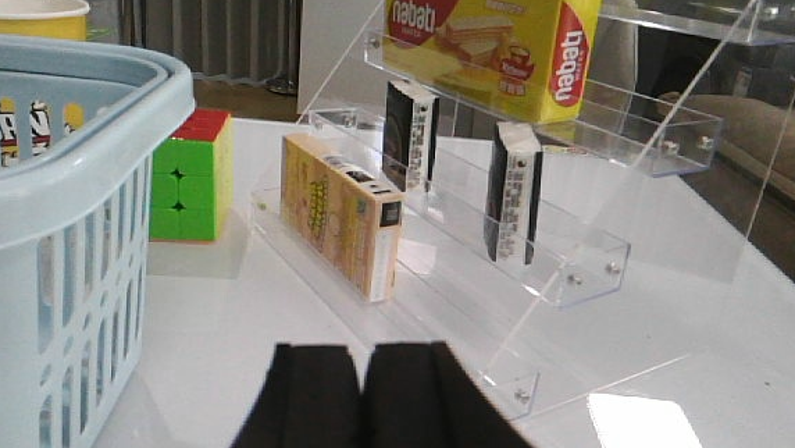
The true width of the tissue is thirty-four millimetres.
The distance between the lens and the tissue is three hundred ninety-nine millimetres.
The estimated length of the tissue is eighty-one millimetres.
